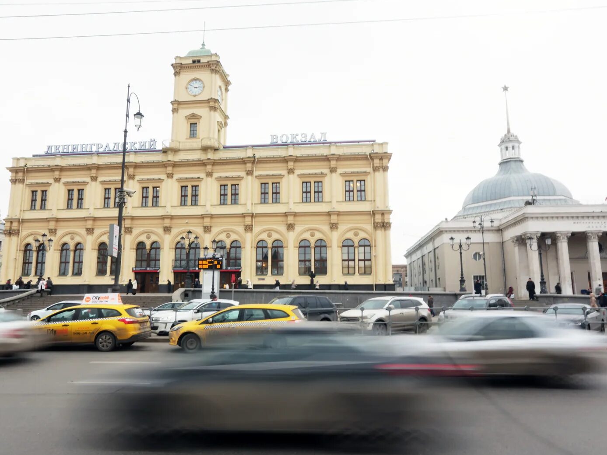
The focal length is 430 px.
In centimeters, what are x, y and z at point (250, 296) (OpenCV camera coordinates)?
(-369, 482, 2949)

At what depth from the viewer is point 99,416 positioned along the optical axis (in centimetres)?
481

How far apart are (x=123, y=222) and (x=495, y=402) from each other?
3932 centimetres

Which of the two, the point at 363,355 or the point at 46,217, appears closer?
the point at 363,355

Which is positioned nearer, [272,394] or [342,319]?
[272,394]

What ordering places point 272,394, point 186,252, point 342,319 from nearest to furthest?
point 272,394 < point 342,319 < point 186,252

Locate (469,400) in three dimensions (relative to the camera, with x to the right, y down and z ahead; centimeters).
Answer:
(268, 280, 694)

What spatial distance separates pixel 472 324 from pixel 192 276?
33892mm

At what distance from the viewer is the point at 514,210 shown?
176 ft

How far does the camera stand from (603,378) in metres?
8.72

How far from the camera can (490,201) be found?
208 ft

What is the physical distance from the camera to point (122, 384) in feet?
16.2

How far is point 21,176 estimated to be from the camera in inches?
1672

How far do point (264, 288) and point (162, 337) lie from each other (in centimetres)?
2129

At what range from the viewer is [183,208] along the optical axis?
134 ft

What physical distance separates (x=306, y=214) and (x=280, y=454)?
35.4m

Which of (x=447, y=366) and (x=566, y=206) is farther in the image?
(x=566, y=206)

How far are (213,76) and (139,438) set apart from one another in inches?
1714

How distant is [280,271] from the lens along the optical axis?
3901cm

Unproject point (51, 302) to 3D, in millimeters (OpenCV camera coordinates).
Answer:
(-19043, 5669, 31670)

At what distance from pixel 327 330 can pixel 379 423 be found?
124cm

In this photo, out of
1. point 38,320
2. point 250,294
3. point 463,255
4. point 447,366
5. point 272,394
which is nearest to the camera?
point 272,394

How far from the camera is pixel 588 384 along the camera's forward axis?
8.14 meters
